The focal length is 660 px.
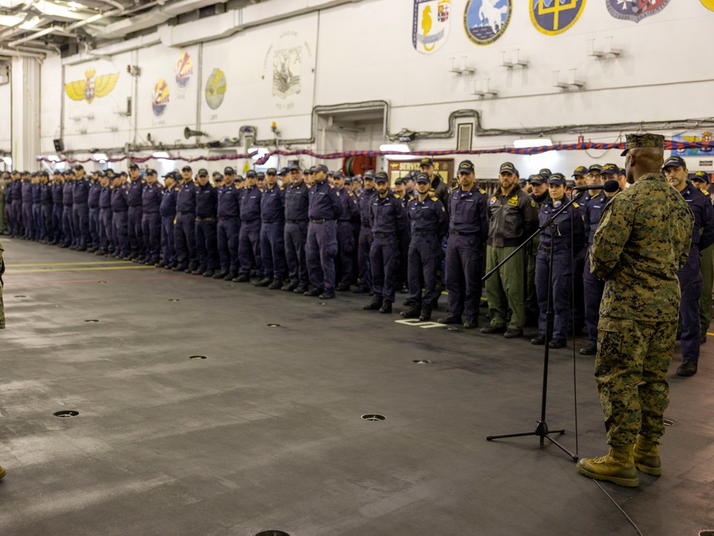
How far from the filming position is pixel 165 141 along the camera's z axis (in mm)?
20004

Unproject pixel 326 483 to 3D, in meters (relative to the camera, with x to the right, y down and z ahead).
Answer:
(-0.15, 1.06, 3.24)

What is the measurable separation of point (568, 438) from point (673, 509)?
0.97m

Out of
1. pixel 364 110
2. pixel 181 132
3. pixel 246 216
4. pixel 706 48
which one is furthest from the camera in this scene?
pixel 181 132

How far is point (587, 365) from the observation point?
20.4 ft

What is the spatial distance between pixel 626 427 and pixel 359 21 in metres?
12.6

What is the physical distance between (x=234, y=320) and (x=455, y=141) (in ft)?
21.5

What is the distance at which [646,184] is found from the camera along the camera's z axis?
342cm

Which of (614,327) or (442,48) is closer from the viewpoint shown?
(614,327)

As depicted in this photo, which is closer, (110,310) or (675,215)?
(675,215)

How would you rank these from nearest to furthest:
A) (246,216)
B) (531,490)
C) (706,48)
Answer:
(531,490) < (706,48) < (246,216)

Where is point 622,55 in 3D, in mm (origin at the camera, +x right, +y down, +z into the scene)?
(4006, -3209, 10034)

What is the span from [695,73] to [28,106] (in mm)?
25250

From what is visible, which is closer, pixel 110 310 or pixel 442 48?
pixel 110 310

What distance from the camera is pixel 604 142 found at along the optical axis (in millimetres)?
10240

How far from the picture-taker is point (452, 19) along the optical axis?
12.4m

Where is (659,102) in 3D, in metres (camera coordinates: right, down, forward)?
(4.39, -2.40, 9.67)

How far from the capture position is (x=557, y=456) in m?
3.79

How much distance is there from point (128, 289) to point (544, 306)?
19.6 feet

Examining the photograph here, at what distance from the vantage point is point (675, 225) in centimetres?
343

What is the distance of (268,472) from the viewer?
3331 mm

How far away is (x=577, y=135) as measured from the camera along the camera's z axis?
10.6 meters

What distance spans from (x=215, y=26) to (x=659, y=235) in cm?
1662
